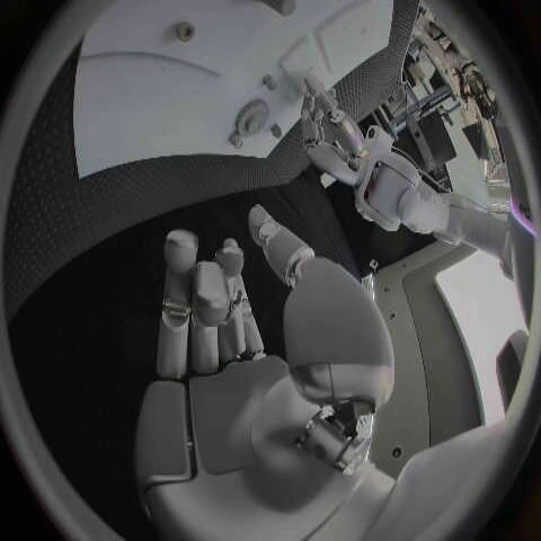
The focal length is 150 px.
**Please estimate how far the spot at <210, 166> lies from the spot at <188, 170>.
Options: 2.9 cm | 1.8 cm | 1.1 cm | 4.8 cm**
4.8 cm

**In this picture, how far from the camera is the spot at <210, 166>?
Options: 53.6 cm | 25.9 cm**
25.9 cm

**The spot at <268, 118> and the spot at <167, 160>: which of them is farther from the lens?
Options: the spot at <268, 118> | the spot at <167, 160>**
the spot at <268, 118>

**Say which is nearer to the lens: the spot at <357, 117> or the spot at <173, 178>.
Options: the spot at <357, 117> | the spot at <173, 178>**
the spot at <173, 178>

